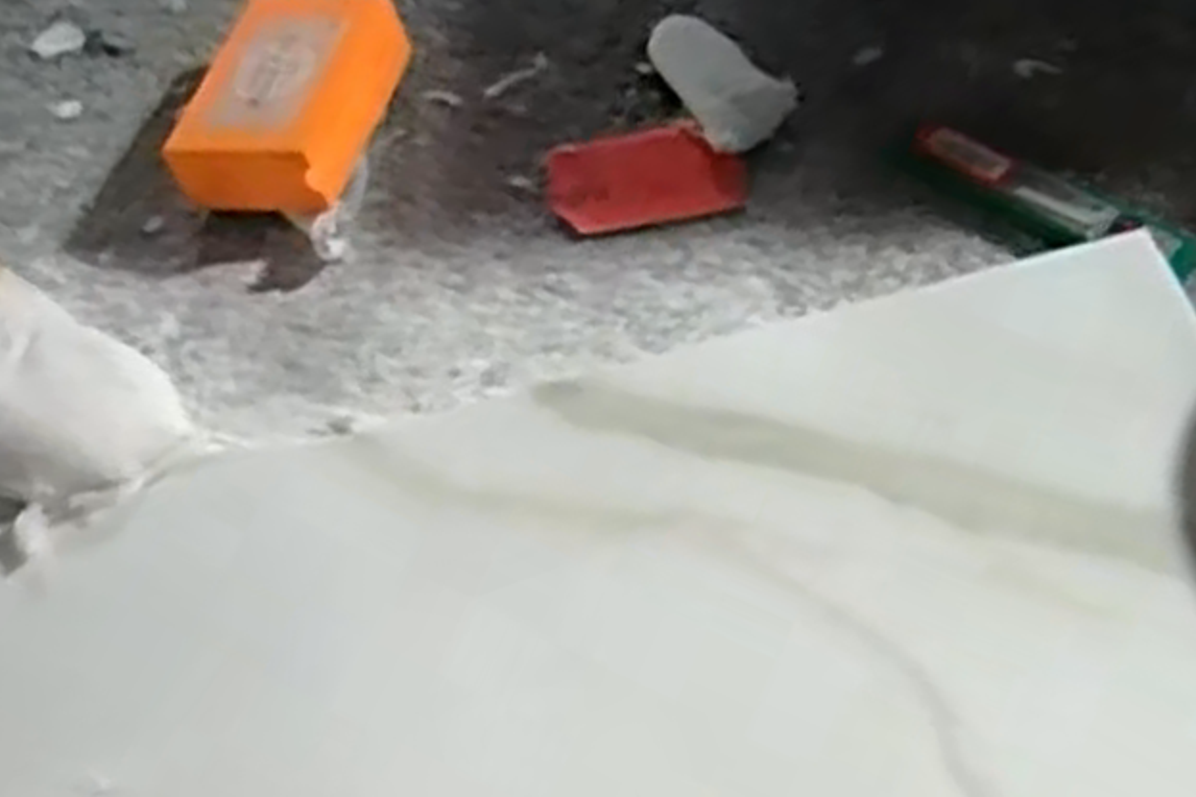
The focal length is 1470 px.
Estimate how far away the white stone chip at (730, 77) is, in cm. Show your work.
Opposite edges: (647, 36), (780, 129)
Actual size ≈ 6.3 cm
Size in pixels = √((780 − 647)² + (129 − 36)²) = 162 px
Depth = focal length × actual size / size in pixels = 1470 × 6.3 / 162 = 57.2 cm
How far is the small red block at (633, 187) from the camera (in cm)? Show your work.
Opposite edges: (544, 196), (742, 162)
Actual size ≈ 7.5 cm
Size in pixels = √((742 − 544)² + (196 − 162)²) = 201 px
Depth = focal length × actual size / size in pixels = 1470 × 7.5 / 201 = 54.9 cm
